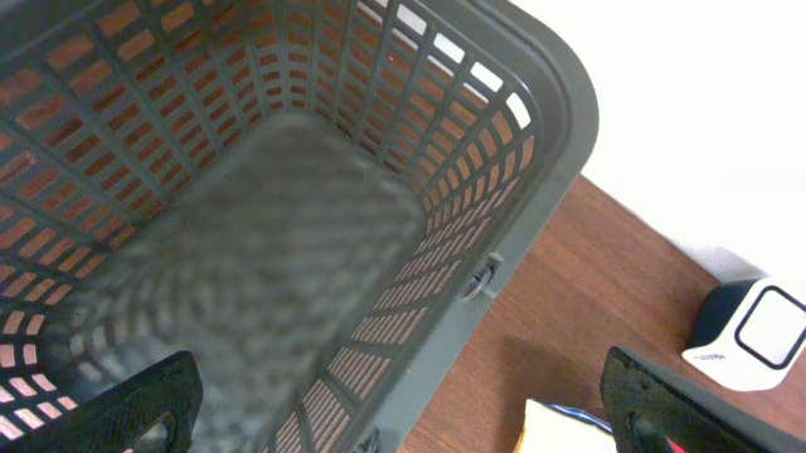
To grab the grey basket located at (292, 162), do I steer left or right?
Left
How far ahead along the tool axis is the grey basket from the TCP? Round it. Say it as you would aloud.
Fifteen inches
